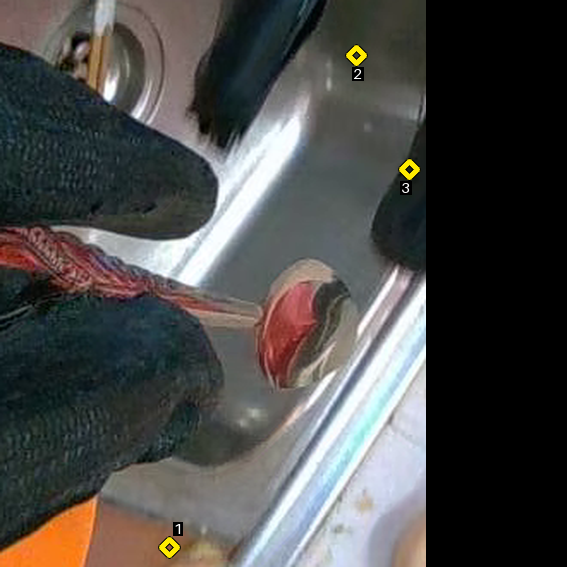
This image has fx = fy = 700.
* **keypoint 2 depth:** 52.7 cm.
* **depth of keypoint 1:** 44.5 cm.
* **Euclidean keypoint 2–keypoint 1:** 37.8 cm.
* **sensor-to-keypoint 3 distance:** 12.6 cm.
